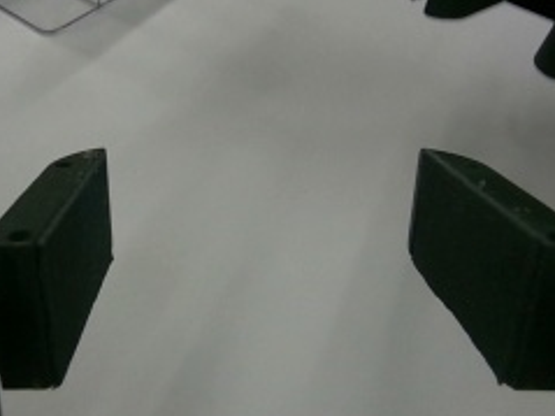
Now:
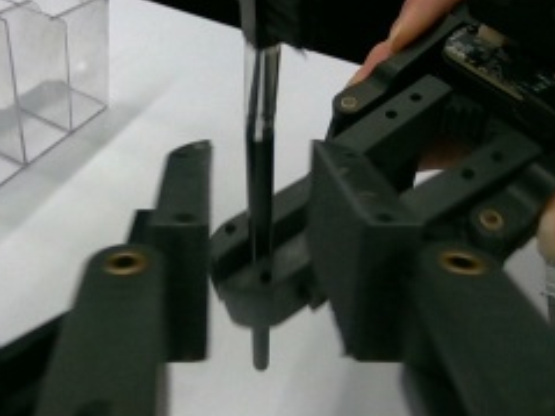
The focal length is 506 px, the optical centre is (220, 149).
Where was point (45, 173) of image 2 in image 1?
[116, 16]
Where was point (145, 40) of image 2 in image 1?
out of view
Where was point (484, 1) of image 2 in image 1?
out of view
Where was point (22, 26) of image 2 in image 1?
out of view
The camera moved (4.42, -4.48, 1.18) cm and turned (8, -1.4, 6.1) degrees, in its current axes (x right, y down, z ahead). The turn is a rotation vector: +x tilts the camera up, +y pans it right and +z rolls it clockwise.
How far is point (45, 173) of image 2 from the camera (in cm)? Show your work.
Same point in image 1: (116, 16)
Lens distortion: small
With the camera's turn undone = (116, 16) rotated by (-8, 1.4, -6.1) degrees = (122, 100)
Parallax in x = 122 - 45 = 77 px
Pixels from centre = 122 - 220 = -98 px
Depth = (focal length * move right - pixels from centre * move ahead) / parallax = (506 * 4.42 - (-98) * 1.18) / 77 = (2236.52 - (-115.64)) / 77 = 2352.16 / 77 = 30.5 cm
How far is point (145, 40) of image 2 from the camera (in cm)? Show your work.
Same point in image 1: out of view, so can't triangulate
Estimated depth ≈ 44.5 cm
